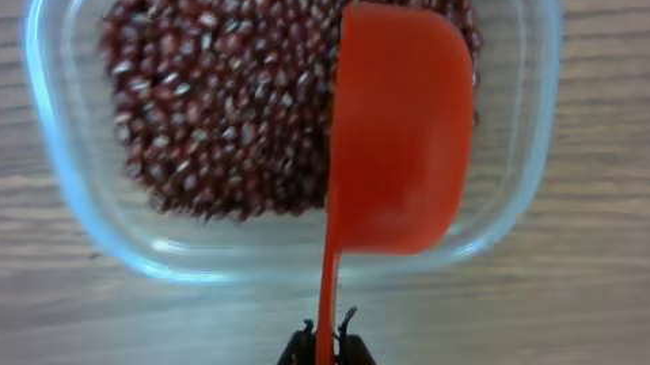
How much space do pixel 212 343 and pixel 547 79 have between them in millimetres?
228

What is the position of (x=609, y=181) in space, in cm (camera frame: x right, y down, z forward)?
(15.1, -0.1, 22.7)

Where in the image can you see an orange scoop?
(399, 129)

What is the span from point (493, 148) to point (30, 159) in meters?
0.224

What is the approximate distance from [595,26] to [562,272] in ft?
0.434

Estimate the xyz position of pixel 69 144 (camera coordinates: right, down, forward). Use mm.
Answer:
(-120, -18, 211)

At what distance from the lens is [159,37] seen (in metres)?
0.166

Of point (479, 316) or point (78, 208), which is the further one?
point (479, 316)

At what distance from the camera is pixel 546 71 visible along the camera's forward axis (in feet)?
0.674

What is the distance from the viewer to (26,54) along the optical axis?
19.6 centimetres

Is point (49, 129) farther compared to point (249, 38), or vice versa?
point (49, 129)

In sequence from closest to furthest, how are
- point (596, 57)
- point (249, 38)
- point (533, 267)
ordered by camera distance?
1. point (249, 38)
2. point (596, 57)
3. point (533, 267)

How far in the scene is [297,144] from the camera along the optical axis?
180mm

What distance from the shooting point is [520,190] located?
0.744 feet

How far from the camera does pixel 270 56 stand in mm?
171

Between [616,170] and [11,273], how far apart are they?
0.323m

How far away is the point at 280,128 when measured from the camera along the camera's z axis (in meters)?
0.178

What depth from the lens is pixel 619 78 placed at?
0.208 m
